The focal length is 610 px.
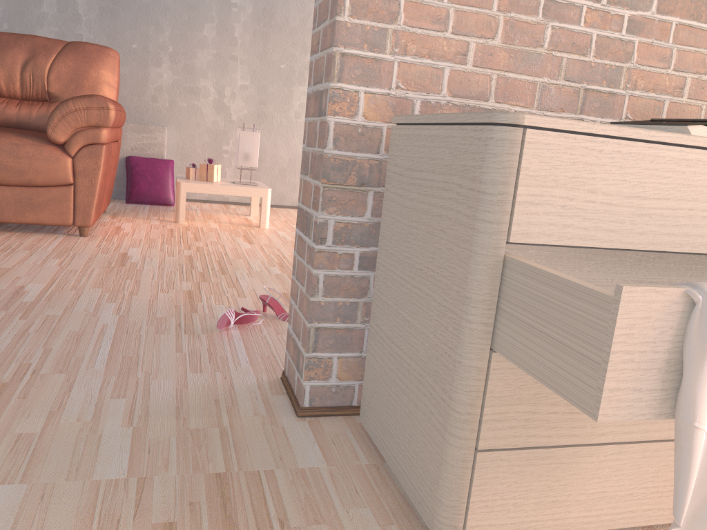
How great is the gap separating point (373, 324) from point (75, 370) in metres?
0.70

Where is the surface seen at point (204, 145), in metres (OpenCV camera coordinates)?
(-1.12, -0.89, 4.58)

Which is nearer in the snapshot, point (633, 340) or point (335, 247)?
point (633, 340)

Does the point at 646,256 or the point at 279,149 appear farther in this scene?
the point at 279,149

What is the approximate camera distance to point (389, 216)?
1103mm

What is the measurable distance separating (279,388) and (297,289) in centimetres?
24

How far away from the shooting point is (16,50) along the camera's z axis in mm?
3261

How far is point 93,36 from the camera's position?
4.22 meters

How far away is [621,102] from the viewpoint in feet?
4.27

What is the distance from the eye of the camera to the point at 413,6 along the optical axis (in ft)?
3.73

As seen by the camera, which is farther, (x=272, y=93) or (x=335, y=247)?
(x=272, y=93)

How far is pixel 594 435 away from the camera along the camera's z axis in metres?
0.88

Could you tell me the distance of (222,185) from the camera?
3.58 metres

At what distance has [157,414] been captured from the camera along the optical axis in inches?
47.1

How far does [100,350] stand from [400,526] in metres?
0.92

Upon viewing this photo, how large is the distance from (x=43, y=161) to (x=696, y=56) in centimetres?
253

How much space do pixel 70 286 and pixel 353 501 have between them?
4.71 feet

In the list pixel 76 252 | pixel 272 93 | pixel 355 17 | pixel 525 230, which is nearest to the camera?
pixel 525 230

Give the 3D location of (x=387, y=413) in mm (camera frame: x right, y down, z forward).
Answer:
(60, 260, 1070)

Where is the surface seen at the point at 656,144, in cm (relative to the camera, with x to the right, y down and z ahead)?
(40, -16, 81)

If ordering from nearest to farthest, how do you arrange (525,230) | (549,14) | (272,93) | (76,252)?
1. (525,230)
2. (549,14)
3. (76,252)
4. (272,93)

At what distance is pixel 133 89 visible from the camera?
14.3ft

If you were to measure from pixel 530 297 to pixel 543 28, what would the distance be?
724 millimetres
